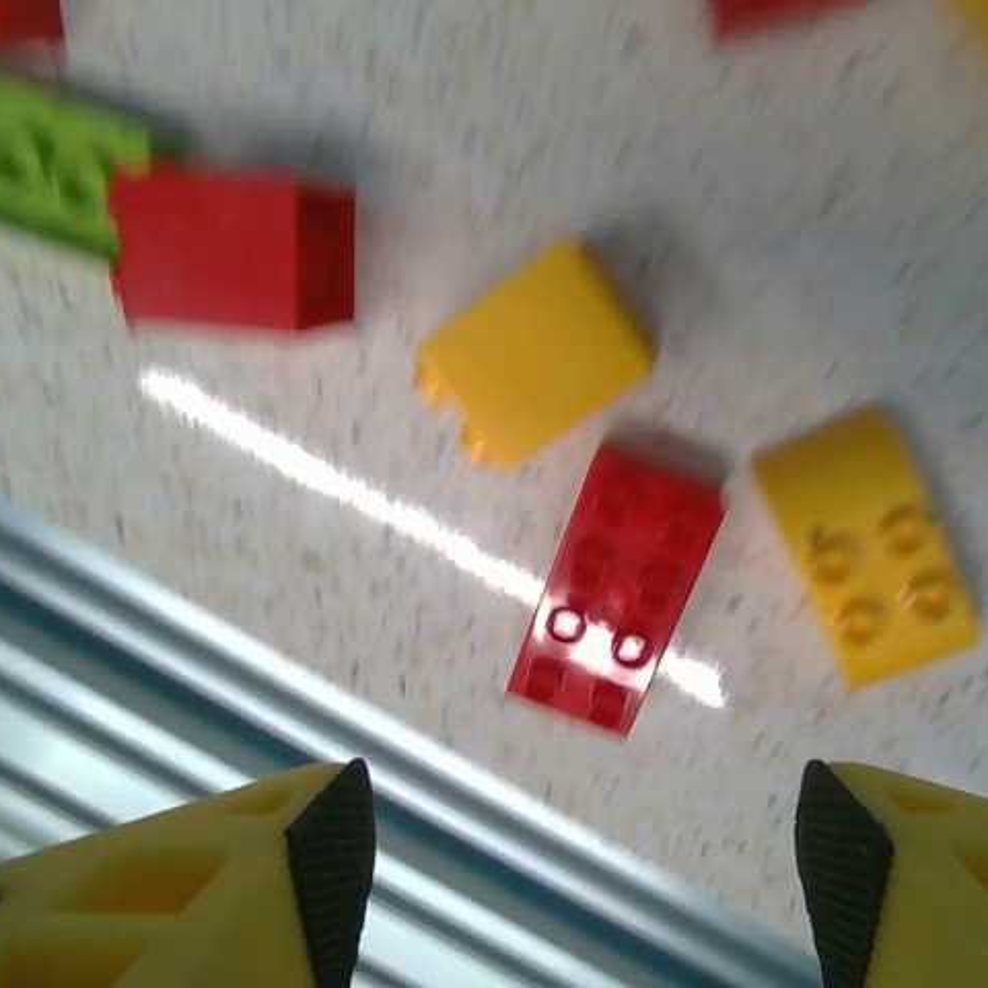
**Where the long green lego @ column 15, row 153 is the reference, is the smaller yellow lego @ column 550, row 348 right or left of it in the photo? Format: JSON**
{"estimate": "right"}

**In the image, is the long green lego @ column 15, row 153 up or down from the smaller yellow lego @ column 550, row 348? Format: JSON**
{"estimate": "up"}

**Would the smaller yellow lego @ column 550, row 348 turn out narrow enough for fingers spreading to 2 inches? Format: JSON**
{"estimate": true}

